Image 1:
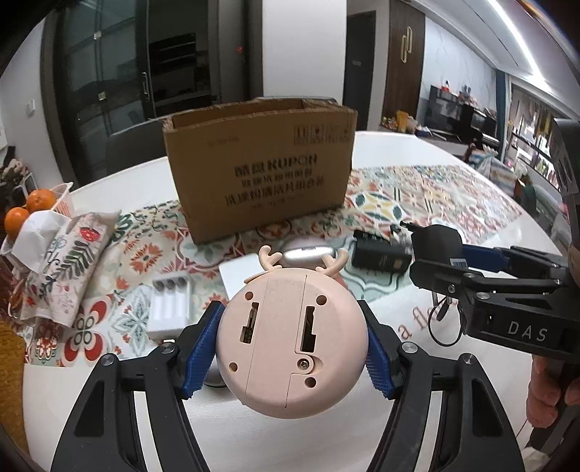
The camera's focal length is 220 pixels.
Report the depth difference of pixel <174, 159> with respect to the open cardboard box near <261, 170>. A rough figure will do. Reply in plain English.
-5 centimetres.
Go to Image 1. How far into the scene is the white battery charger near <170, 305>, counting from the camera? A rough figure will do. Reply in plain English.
About 20 centimetres from the camera.
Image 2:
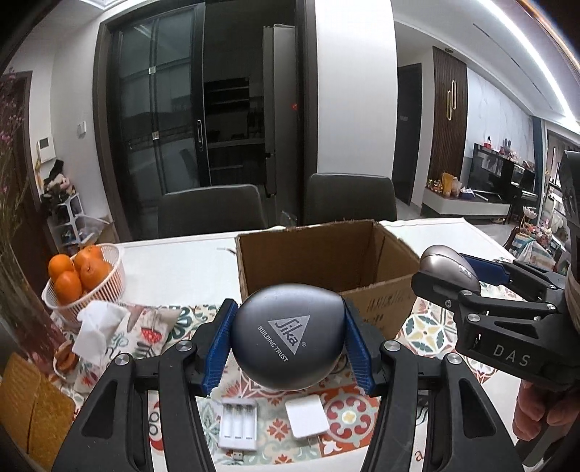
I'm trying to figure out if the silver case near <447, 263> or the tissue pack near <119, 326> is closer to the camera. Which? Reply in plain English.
The silver case is in front.
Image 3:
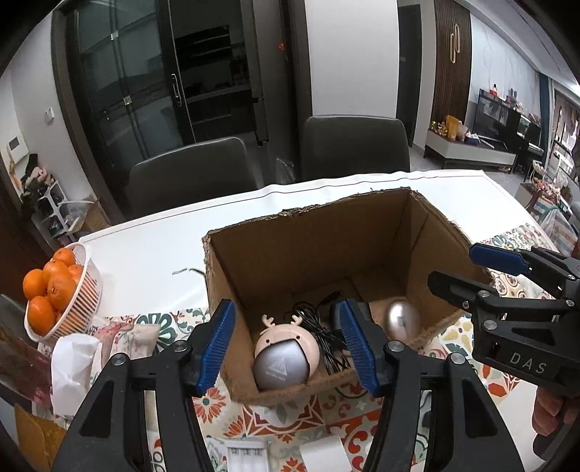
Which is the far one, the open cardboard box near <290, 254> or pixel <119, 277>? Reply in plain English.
Pixel <119, 277> is farther.
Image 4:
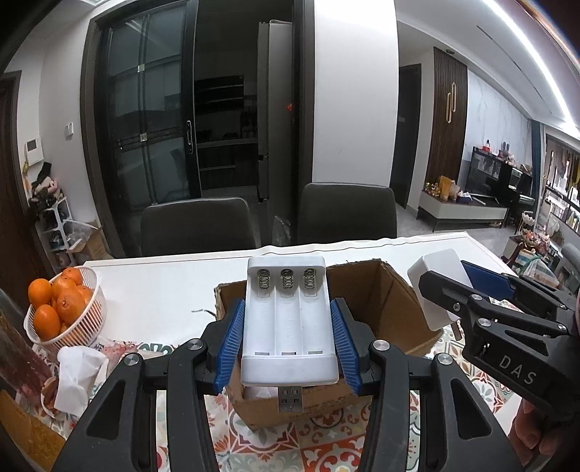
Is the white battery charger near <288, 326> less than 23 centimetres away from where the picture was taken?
yes
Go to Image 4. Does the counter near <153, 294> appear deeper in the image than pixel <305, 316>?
yes
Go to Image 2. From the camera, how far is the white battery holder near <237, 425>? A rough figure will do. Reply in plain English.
Roughly 21 centimetres.
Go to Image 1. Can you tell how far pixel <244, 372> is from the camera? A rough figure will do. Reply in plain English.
Somewhere near 8 centimetres.
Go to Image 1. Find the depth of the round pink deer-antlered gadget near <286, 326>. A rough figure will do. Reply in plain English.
It's roughly 9 centimetres from the lens.
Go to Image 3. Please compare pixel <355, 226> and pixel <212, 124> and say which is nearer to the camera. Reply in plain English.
Pixel <355, 226>, I think.
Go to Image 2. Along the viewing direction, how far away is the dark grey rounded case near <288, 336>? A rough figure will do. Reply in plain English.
Maybe 9 centimetres.
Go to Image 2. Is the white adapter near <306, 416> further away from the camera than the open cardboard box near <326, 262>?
no
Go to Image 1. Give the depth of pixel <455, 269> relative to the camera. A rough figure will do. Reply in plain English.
Somewhere near 10 centimetres.
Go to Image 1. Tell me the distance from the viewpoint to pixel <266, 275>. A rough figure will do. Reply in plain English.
It's 10 centimetres away.
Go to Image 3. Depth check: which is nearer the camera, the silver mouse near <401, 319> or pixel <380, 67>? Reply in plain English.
the silver mouse near <401, 319>
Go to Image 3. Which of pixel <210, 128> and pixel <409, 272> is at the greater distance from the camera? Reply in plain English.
Looks like pixel <210, 128>.
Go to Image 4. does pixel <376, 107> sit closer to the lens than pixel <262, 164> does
yes
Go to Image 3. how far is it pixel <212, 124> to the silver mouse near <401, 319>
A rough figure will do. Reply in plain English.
It's about 321 centimetres.
